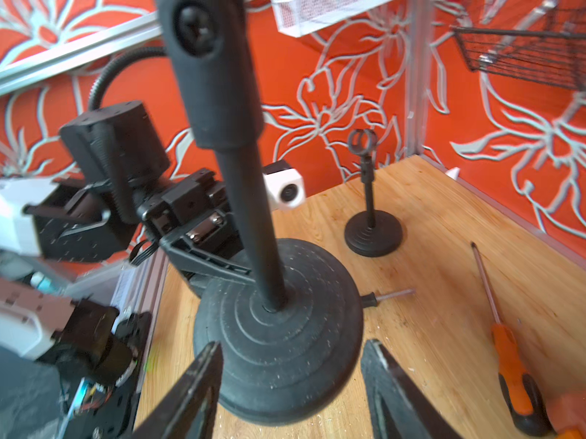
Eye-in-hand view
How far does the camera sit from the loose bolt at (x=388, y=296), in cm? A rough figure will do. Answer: About 41 centimeters.
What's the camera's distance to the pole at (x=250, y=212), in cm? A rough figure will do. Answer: About 9 centimeters.
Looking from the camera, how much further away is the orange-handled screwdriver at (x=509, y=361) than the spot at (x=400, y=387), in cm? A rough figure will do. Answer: About 23 centimeters.
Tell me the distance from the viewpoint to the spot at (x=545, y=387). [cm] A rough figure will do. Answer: About 29 centimeters.
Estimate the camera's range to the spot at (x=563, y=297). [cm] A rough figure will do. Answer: About 35 centimeters.
